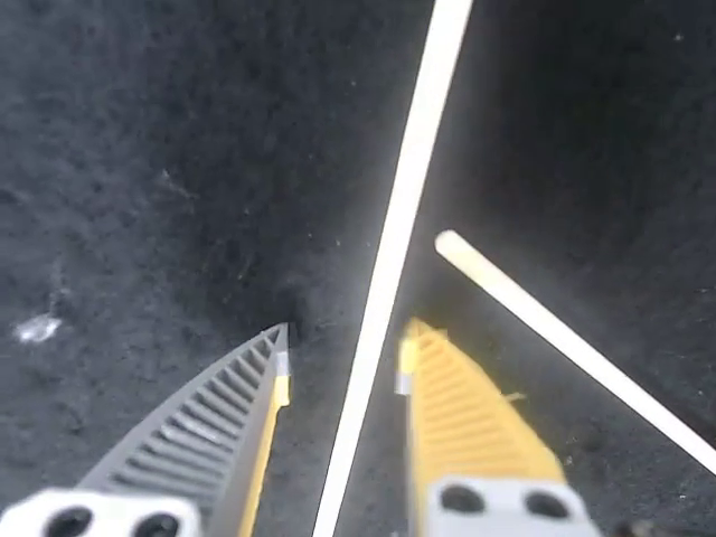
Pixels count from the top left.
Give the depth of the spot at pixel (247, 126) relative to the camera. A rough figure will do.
3 inches
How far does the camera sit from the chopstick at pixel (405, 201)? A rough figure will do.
4 inches
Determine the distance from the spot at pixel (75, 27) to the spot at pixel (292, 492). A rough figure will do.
5 inches
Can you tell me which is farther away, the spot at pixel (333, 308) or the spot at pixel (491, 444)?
the spot at pixel (333, 308)
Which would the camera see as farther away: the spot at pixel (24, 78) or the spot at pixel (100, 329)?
the spot at pixel (100, 329)
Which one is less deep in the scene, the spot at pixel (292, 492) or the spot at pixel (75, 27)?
the spot at pixel (75, 27)
